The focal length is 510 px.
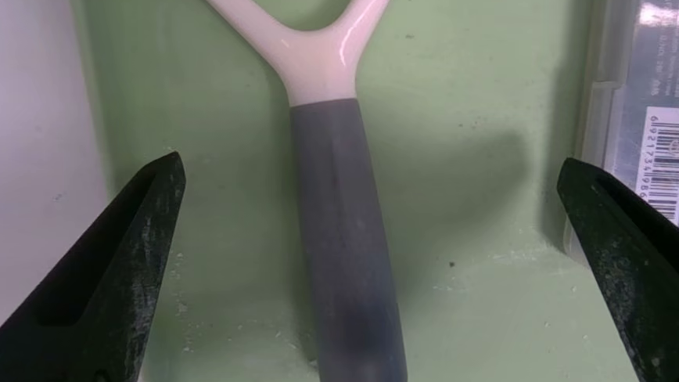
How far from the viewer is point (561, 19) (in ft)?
0.445

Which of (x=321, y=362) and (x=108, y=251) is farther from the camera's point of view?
(x=321, y=362)

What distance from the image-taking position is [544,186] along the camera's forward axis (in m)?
0.143

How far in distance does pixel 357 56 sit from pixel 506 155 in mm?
50

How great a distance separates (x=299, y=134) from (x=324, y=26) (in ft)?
0.102

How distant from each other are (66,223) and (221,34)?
0.069 meters

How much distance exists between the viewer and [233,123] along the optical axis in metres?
0.137

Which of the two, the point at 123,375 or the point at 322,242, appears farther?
the point at 322,242

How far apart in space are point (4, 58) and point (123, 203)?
7.1 cm

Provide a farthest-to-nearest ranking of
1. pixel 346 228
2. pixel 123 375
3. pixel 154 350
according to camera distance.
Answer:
1. pixel 154 350
2. pixel 346 228
3. pixel 123 375

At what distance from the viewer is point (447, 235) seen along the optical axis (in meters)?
0.144

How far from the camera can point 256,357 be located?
0.486 feet

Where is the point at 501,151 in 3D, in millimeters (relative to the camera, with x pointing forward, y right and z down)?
(141, 45, -11)

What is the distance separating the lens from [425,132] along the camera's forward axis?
0.457ft

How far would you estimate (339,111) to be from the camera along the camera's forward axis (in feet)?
0.407

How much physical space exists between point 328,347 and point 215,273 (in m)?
0.039

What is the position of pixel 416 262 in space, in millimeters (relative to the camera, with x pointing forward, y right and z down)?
(145, 22, 21)

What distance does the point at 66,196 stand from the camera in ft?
0.457

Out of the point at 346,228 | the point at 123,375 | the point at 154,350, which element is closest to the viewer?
the point at 123,375

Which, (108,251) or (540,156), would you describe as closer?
(108,251)

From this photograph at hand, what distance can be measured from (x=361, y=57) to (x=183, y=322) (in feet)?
0.297

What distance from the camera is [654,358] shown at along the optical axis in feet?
0.288

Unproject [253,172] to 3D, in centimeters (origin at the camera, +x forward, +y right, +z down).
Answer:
(13.9, -2.4, -0.5)
